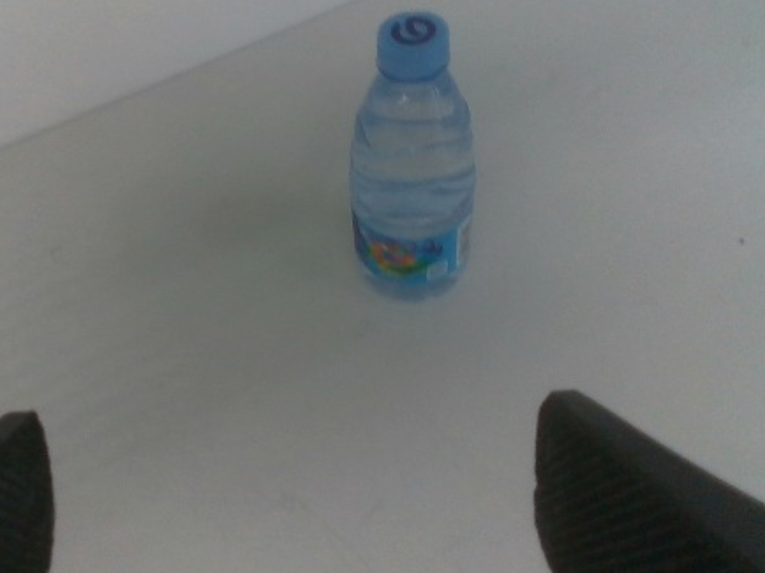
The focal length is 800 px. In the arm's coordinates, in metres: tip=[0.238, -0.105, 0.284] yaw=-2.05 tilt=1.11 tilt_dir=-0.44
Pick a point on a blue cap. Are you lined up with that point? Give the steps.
Blue cap: at (413, 37)
Where the gripper would land if lowered straight down: below the picture
Offset right in the picture ~ 0.053 m
Offset up in the picture ~ 0.254 m
Picture right, in the arm's axes = (cos(yaw), sin(yaw)) = (cos(-2.05), sin(-2.05)) = (-0.461, -0.887)
Picture up, in the arm's axes = (-sin(yaw), cos(yaw)) = (0.887, -0.461)
Move = offset right * picture right + offset up * picture up = 0.053 * (-0.461, -0.887) + 0.254 * (0.887, -0.461) = (0.201, -0.164) m
Goal = tip + move = (0.238, -0.105) + (0.201, -0.164) = (0.439, -0.269) m
Length of the move = sqrt(0.201**2 + (-0.164)**2) = 0.259 m
Lined up (within 0.02 m)? 0.259 >= 0.02, so no
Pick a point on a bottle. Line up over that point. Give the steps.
Bottle: at (409, 152)
Where the gripper would land if lowered straight down: below the picture
Offset right in the picture ~ 0.050 m
Offset up in the picture ~ 0.238 m
Picture right, in the arm's axes = (cos(yaw), sin(yaw)) = (cos(-2.05), sin(-2.05)) = (-0.461, -0.887)
Picture up, in the arm's axes = (-sin(yaw), cos(yaw)) = (0.887, -0.461)
Move = offset right * picture right + offset up * picture up = 0.050 * (-0.461, -0.887) + 0.238 * (0.887, -0.461) = (0.188, -0.154) m
Goal = tip + move = (0.238, -0.105) + (0.188, -0.154) = (0.426, -0.259) m
Length of the move = sqrt(0.188**2 + (-0.154)**2) = 0.243 m
Lined up already (within 0.02 m)? 0.243 >= 0.02, so no
